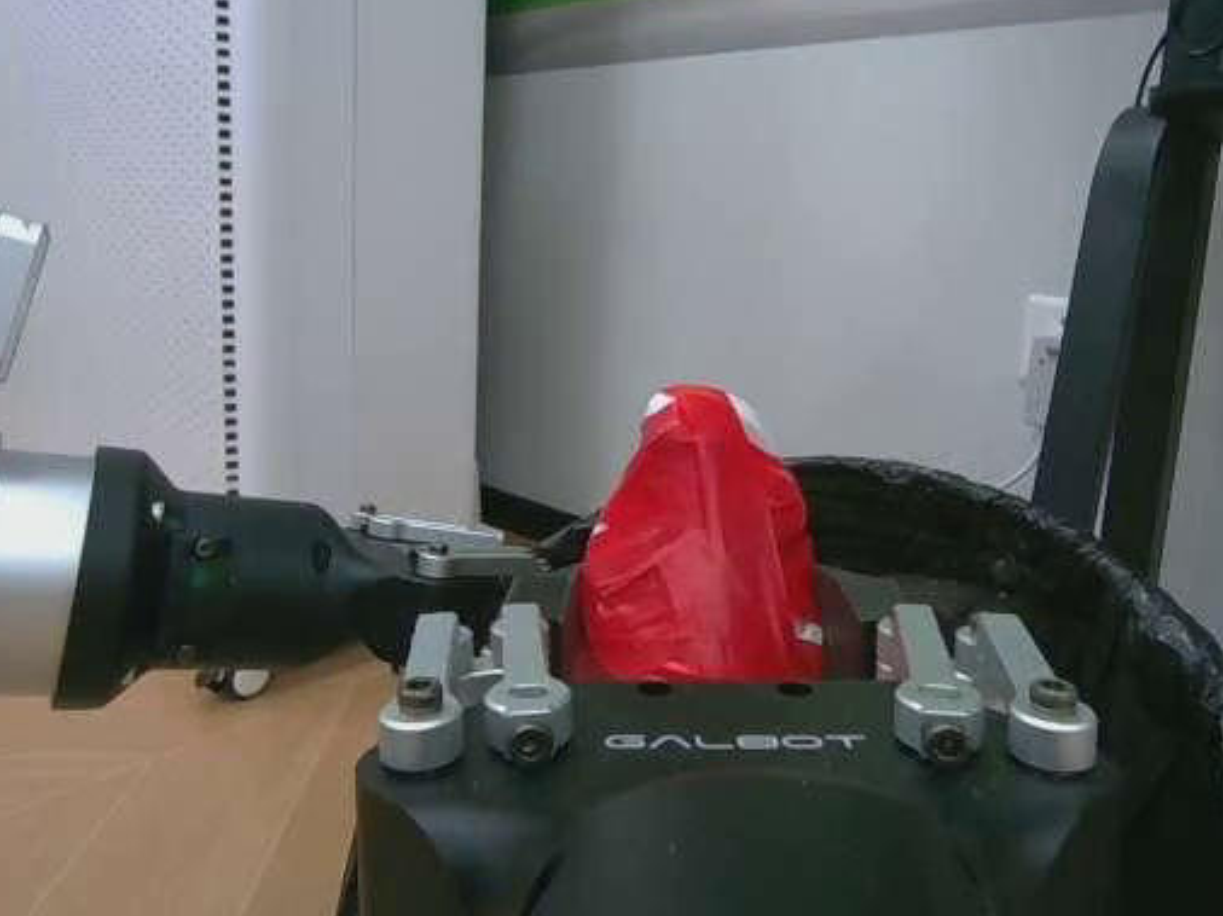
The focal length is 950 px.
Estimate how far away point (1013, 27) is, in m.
0.90
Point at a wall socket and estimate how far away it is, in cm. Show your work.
Pixel: (1045, 312)
Endpoints: (1027, 421), (1048, 295)
Size in the image = sqrt((1048 - 1027)^2 + (421 - 295)^2) = 128 px
Actual size ≈ 12.3 cm
Distance = focal length * actual size / size in the image = 950 * 12.3 / 128 = 91.3 cm
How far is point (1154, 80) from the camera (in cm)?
82.4
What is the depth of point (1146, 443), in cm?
75.1
